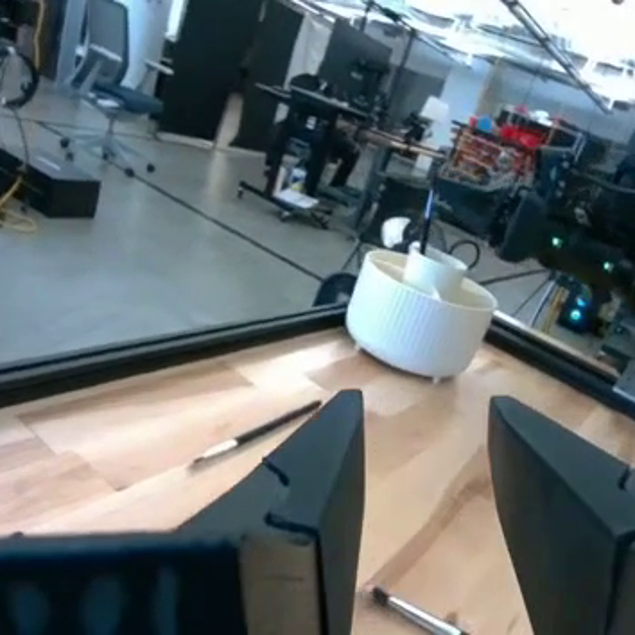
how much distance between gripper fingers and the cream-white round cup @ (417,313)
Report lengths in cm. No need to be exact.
36
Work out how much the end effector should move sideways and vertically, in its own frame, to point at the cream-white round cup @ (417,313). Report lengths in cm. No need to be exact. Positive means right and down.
[2, 10]
